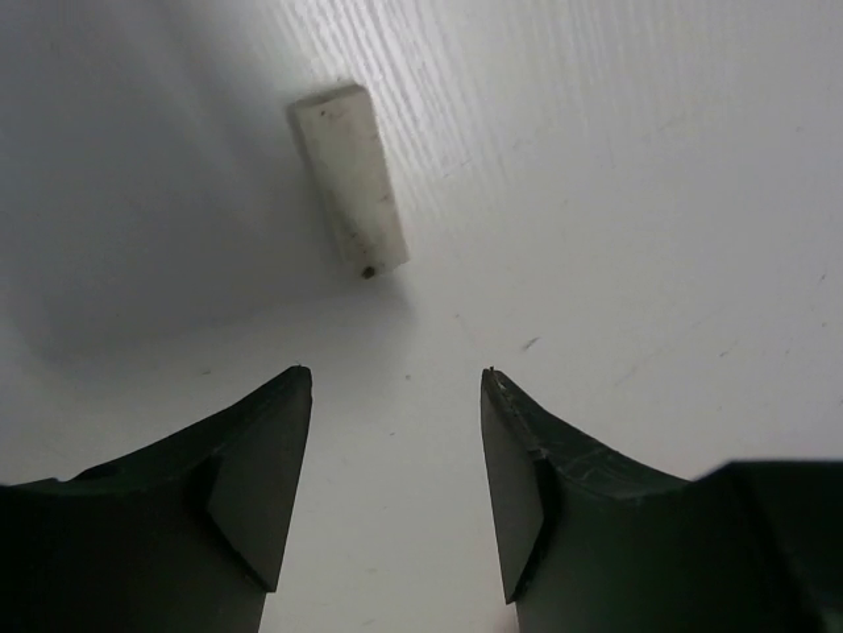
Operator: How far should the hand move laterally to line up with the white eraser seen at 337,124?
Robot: Left: 15 millimeters
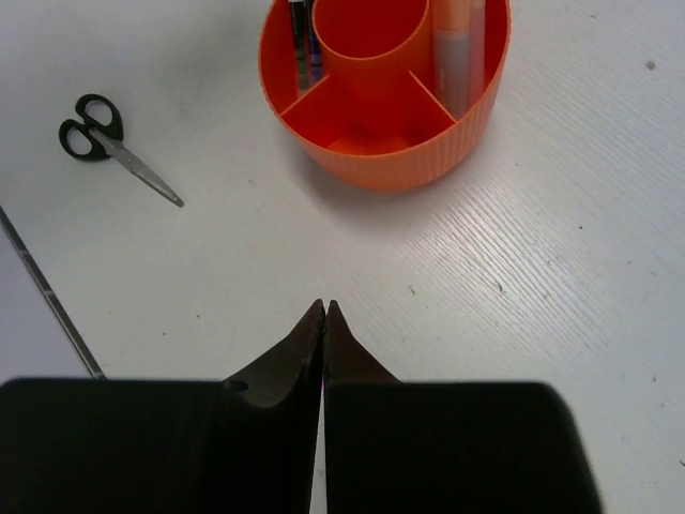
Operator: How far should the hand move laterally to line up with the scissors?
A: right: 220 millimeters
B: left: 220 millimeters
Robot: B
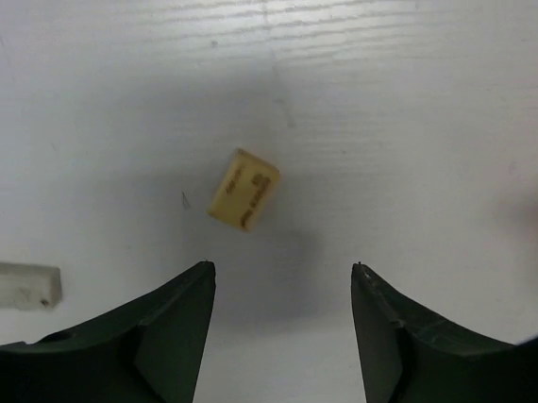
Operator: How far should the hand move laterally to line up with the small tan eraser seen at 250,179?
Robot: Left: 15 millimeters
